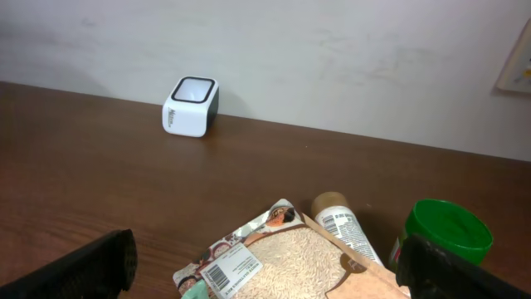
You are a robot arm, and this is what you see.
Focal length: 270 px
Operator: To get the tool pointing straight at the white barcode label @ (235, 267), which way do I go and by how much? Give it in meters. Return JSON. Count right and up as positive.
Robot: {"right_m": -0.03, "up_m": -0.14}
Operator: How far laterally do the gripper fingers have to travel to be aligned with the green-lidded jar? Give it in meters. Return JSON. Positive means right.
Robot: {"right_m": 0.17}
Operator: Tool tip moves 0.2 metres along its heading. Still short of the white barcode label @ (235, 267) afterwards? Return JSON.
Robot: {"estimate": false}
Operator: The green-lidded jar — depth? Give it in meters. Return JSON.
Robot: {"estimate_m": 0.25}
